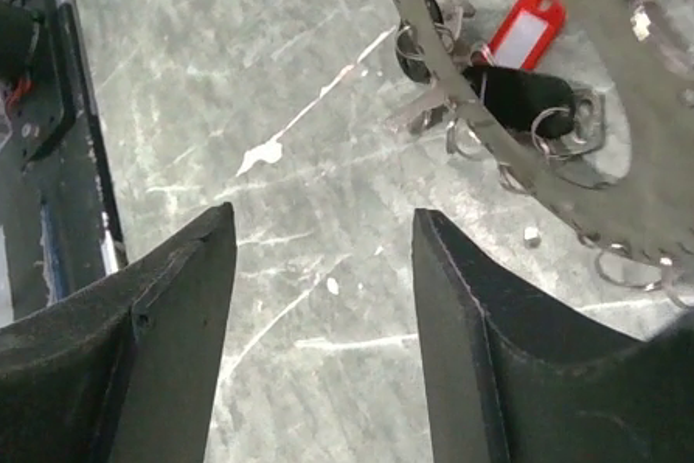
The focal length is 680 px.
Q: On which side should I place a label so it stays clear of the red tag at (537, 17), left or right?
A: left
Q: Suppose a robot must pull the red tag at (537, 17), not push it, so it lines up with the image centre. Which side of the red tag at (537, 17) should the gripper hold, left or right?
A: left
